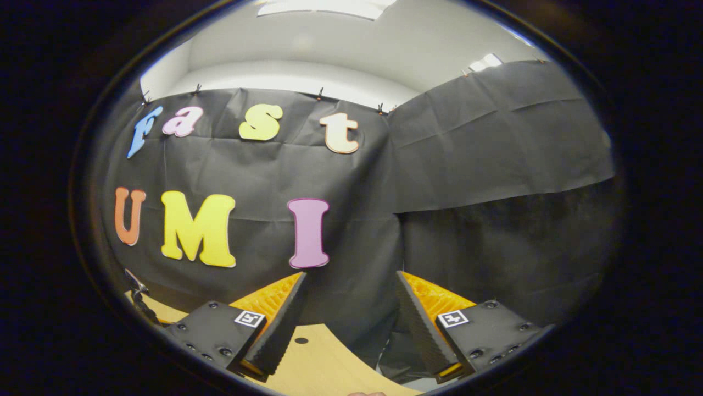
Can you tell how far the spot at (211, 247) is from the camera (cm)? 46.4
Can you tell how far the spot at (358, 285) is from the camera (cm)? 70.7
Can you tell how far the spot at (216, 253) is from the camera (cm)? 46.8
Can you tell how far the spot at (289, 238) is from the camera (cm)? 60.8
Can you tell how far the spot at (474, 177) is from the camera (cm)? 49.0
